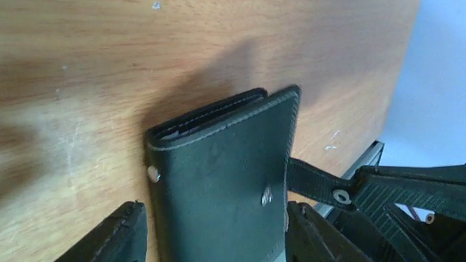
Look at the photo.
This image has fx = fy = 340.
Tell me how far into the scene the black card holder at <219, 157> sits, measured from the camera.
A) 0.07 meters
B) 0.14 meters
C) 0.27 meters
B

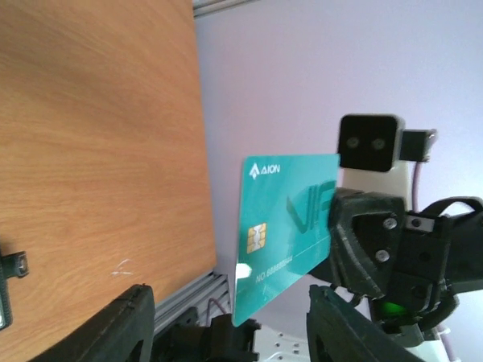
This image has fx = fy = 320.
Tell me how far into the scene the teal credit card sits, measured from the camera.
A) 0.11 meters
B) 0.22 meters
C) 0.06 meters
A

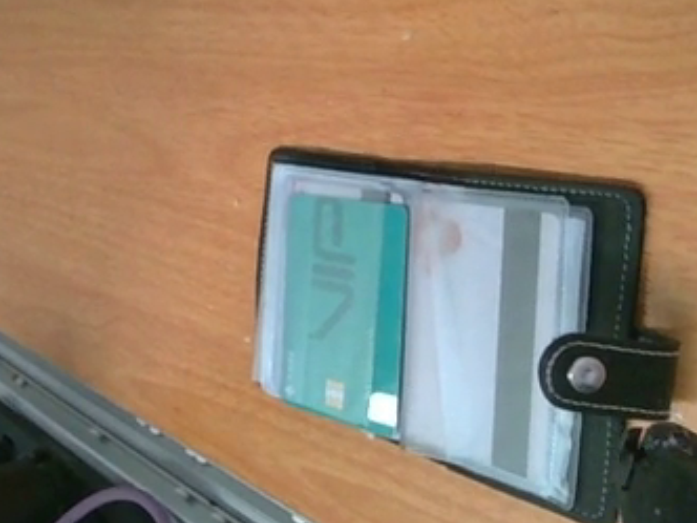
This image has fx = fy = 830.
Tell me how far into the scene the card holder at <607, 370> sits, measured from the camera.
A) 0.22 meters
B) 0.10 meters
A

